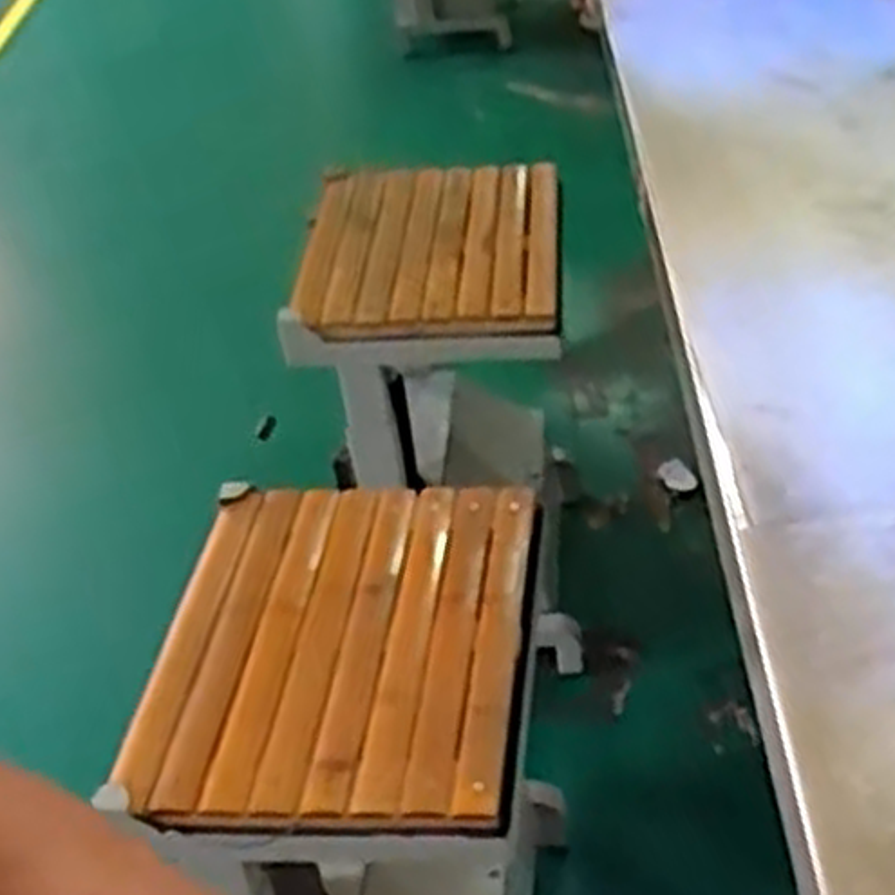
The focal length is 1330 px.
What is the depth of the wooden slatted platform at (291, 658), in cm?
105.1
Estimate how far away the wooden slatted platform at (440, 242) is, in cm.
151.8
